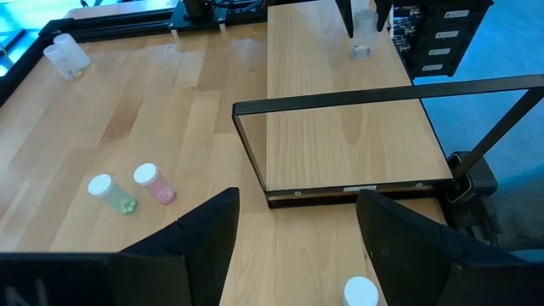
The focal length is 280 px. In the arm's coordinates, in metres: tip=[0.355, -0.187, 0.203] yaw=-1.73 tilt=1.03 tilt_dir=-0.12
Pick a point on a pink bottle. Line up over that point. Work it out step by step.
Pink bottle: at (155, 184)
Spot straight below the gripper: below the picture
Offset right in the picture ≈ -0.164 m
Offset up in the picture ≈ 0.124 m
Picture right, in the arm's axes = (cos(yaw), sin(yaw)) = (cos(-1.73), sin(-1.73)) = (-0.159, -0.987)
Picture up, in the arm's axes = (-sin(yaw), cos(yaw)) = (0.987, -0.159)
Move = offset right × picture right + offset up × picture up = -0.164 × (-0.159, -0.987) + 0.124 × (0.987, -0.159) = (0.148, 0.142) m
Goal = tip + move = (0.355, -0.187) + (0.148, 0.142) = (0.503, -0.045) m
Length of the move = √(0.148² + 0.142²) = 0.205 m
Lined up before the move (within 0.02 m)? 0.205 ≥ 0.02, so no
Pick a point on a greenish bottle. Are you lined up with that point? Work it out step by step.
Greenish bottle: at (111, 195)
Spot straight below the gripper: below the picture
Offset right in the picture ≈ -0.214 m
Offset up in the picture ≈ 0.113 m
Picture right, in the arm's axes = (cos(yaw), sin(yaw)) = (cos(-1.73), sin(-1.73)) = (-0.159, -0.987)
Picture up, in the arm's axes = (-sin(yaw), cos(yaw)) = (0.987, -0.159)
Move = offset right × picture right + offset up × picture up = -0.214 × (-0.159, -0.987) + 0.113 × (0.987, -0.159) = (0.146, 0.193) m
Goal = tip + move = (0.355, -0.187) + (0.146, 0.193) = (0.501, 0.006) m
Length of the move = √(0.146² + 0.193²) = 0.242 m
Lined up (within 0.02 m)? 0.242 ≥ 0.02, so no
